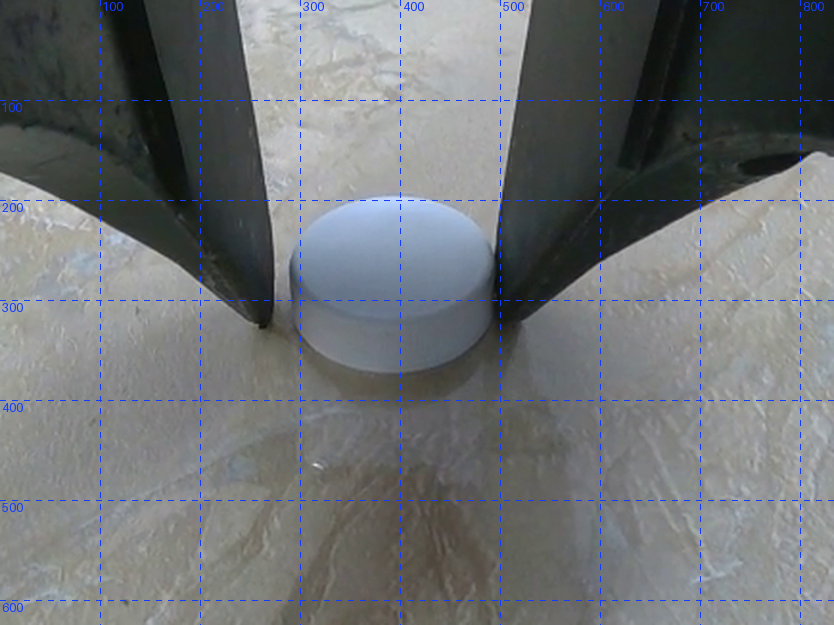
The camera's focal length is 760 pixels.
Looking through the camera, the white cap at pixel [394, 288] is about 5.3 inches away.
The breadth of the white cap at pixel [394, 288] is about 1.4 inches.
